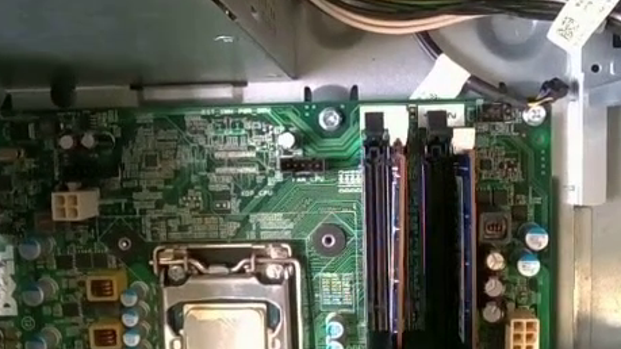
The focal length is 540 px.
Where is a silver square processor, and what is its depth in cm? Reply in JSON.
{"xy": [225, 336], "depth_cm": 19.2}
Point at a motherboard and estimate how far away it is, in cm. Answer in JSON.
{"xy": [134, 268], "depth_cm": 19.5}
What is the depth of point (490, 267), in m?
0.181
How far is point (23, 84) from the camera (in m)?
0.191
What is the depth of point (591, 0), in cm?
16.0
